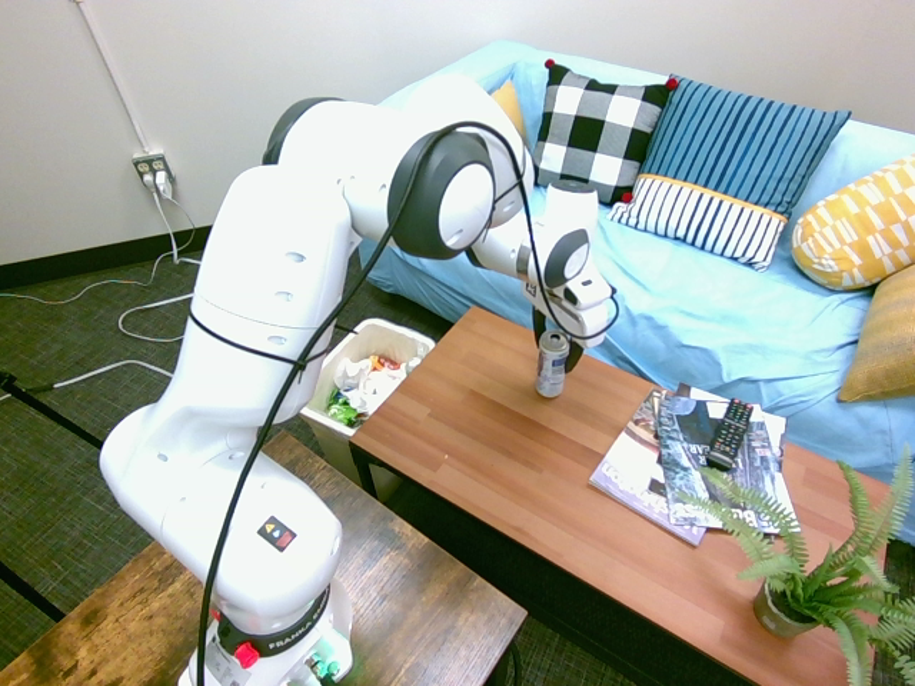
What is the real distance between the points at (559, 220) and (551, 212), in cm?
2.1
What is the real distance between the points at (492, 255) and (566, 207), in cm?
12.7
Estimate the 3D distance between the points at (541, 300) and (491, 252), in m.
0.211
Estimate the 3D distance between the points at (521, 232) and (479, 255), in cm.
7.5
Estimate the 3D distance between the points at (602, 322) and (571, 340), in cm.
8.5
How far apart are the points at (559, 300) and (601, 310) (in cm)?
8.4
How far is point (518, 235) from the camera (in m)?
0.821
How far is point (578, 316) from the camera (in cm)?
93.8
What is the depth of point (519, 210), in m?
0.632
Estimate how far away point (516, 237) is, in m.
0.821
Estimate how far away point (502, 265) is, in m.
0.847
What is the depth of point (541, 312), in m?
1.048
